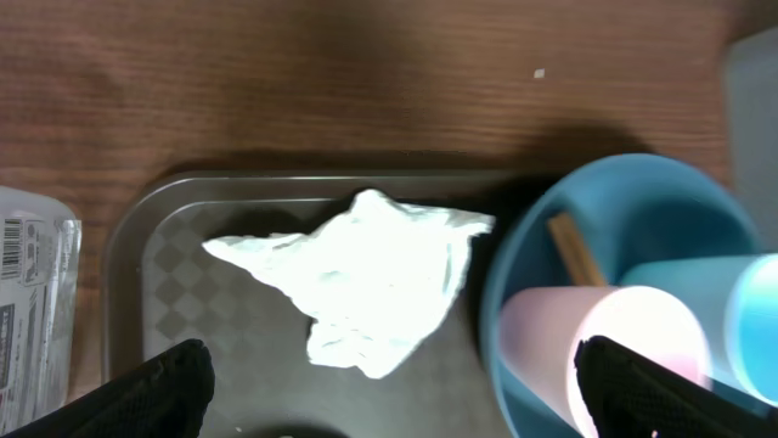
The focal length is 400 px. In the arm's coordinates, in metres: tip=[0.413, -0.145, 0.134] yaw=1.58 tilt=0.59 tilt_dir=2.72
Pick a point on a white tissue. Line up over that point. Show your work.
White tissue: pixel (368, 274)
Spot straight below the gripper: (328, 296)
Offset right in the picture ≈ 0.022 m
Offset up in the picture ≈ 0.012 m
Picture right, in the arm's axes = (cos(yaw), sin(yaw)) = (cos(1.58), sin(1.58)) = (-0.009, 1.000)
Picture up, in the arm's axes = (-sin(yaw), cos(yaw)) = (-1.000, -0.009)
Move = offset right × picture right + offset up × picture up = 0.022 × (-0.009, 1.000) + 0.012 × (-1.000, -0.009) = (-0.012, 0.022) m
Goal = tip + move = (0.413, -0.145) + (-0.012, 0.022) = (0.401, -0.123) m
Distance to move = √((-0.012)² + 0.022²) = 0.025 m
Lined up to begin with (within 0.02 m)? 0.025 ≥ 0.02, so no
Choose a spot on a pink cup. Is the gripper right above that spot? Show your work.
Pink cup: pixel (552, 316)
Spot straight below the gripper: (328, 296)
Offset right in the picture ≈ 0.104 m
Offset up in the picture ≈ -0.006 m
Picture right, in the arm's axes = (cos(yaw), sin(yaw)) = (cos(1.58), sin(1.58)) = (-0.009, 1.000)
Picture up, in the arm's axes = (-sin(yaw), cos(yaw)) = (-1.000, -0.009)
Move = offset right × picture right + offset up × picture up = 0.104 × (-0.009, 1.000) + (-0.006) × (-1.000, -0.009) = (0.005, 0.104) m
Goal = tip + move = (0.413, -0.145) + (0.005, 0.104) = (0.418, -0.041) m
Distance to move = √(0.005² + 0.104²) = 0.104 m
Lined up (within 0.02 m)? 0.104 ≥ 0.02, so no
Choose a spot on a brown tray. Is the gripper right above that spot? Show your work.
Brown tray: pixel (179, 297)
Spot straight below the gripper: (328, 296)
Offset right in the picture ≈ -0.077 m
Offset up in the picture ≈ -0.001 m
Picture right, in the arm's axes = (cos(yaw), sin(yaw)) = (cos(1.58), sin(1.58)) = (-0.009, 1.000)
Picture up, in the arm's axes = (-sin(yaw), cos(yaw)) = (-1.000, -0.009)
Move = offset right × picture right + offset up × picture up = -0.077 × (-0.009, 1.000) + (-0.001) × (-1.000, -0.009) = (0.002, -0.077) m
Goal = tip + move = (0.413, -0.145) + (0.002, -0.077) = (0.415, -0.222) m
Distance to move = √(0.002² + (-0.077)²) = 0.077 m
Lined up (within 0.02 m)? 0.077 ≥ 0.02, so no
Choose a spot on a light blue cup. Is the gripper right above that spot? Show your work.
Light blue cup: pixel (725, 286)
Spot straight below the gripper: (328, 296)
Offset right in the picture ≈ 0.191 m
Offset up in the picture ≈ 0.009 m
Picture right, in the arm's axes = (cos(yaw), sin(yaw)) = (cos(1.58), sin(1.58)) = (-0.009, 1.000)
Picture up, in the arm's axes = (-sin(yaw), cos(yaw)) = (-1.000, -0.009)
Move = offset right × picture right + offset up × picture up = 0.191 × (-0.009, 1.000) + 0.009 × (-1.000, -0.009) = (-0.011, 0.191) m
Goal = tip + move = (0.413, -0.145) + (-0.011, 0.191) = (0.402, 0.046) m
Distance to move = √((-0.011)² + 0.191²) = 0.191 m
Lined up (within 0.02 m)? 0.191 ≥ 0.02, so no
